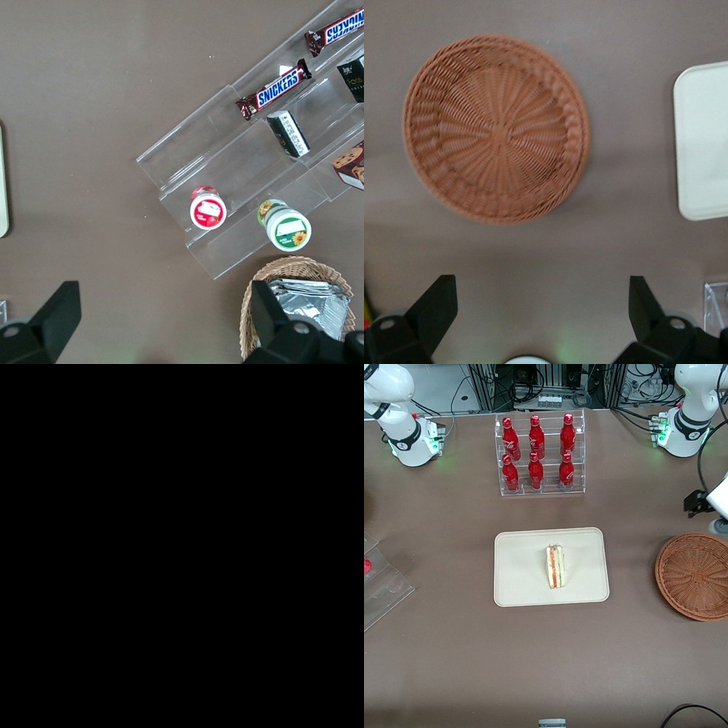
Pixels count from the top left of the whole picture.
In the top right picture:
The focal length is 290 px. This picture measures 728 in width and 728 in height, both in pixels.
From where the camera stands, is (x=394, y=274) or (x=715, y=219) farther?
(x=394, y=274)

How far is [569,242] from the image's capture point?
0.565m

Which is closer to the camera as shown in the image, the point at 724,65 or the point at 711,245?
the point at 724,65

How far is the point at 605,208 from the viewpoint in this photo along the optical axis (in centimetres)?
54.0

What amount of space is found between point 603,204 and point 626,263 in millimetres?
134

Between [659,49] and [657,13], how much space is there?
2.07 inches

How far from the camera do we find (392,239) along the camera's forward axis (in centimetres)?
59.6

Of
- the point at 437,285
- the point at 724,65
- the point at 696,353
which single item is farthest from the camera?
the point at 724,65

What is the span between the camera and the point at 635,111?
0.487 meters

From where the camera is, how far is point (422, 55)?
49.4cm

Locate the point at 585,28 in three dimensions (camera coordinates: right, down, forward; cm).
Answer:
(6.2, -24.1, 46.0)

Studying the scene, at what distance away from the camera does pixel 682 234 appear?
54.0 cm

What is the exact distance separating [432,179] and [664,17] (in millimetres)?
453

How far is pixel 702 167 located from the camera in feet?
1.643

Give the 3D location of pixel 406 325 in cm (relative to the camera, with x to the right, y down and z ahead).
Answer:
(-5.1, 5.2, 11.0)

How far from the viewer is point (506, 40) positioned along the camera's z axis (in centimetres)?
42.0

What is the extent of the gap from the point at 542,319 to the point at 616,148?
0.391 m

